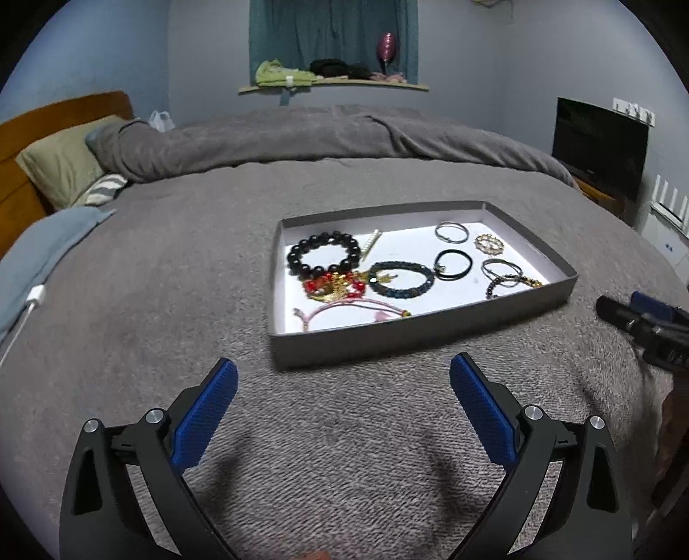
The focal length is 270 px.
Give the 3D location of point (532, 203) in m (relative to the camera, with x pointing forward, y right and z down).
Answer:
(0.450, 0.408, -0.177)

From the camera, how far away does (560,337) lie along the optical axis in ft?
0.575

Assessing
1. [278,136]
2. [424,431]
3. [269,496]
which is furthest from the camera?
[278,136]

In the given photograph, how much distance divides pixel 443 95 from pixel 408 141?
6.269 feet

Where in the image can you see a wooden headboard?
(26,142)

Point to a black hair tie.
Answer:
(453, 265)

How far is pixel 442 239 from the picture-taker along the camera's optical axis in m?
0.315

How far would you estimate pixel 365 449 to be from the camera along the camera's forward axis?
0.419 feet

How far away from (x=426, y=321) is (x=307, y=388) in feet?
0.300

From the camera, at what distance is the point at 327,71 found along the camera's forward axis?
1.700m

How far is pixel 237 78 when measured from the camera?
156.1 cm

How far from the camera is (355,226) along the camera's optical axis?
1.074 feet

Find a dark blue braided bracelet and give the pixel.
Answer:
(401, 279)

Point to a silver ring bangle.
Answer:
(451,233)

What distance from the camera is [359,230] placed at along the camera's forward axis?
330 mm

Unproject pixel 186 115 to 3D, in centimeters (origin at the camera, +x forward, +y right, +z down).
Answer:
(164.7, -136.5, -146.4)

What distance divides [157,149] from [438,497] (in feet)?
3.554

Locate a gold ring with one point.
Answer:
(489, 244)

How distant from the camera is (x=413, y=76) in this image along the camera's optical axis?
1.764 metres

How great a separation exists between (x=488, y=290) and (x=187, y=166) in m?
0.868

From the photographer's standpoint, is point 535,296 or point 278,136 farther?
point 278,136

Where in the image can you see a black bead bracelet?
(324, 258)

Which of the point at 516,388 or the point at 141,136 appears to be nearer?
the point at 516,388
